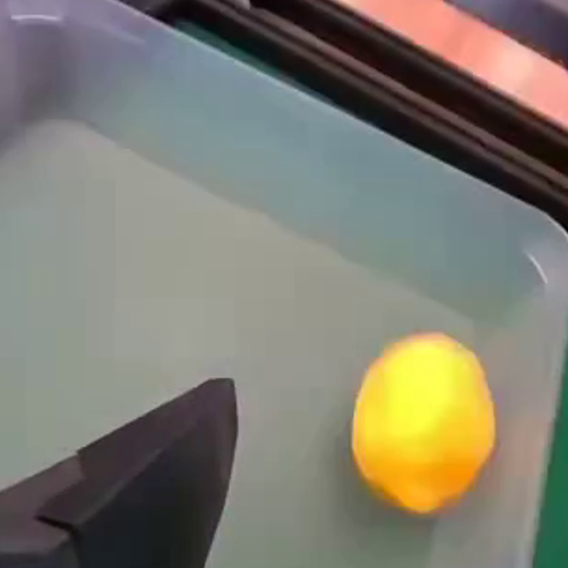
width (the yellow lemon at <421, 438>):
5 centimeters
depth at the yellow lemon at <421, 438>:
20 centimeters
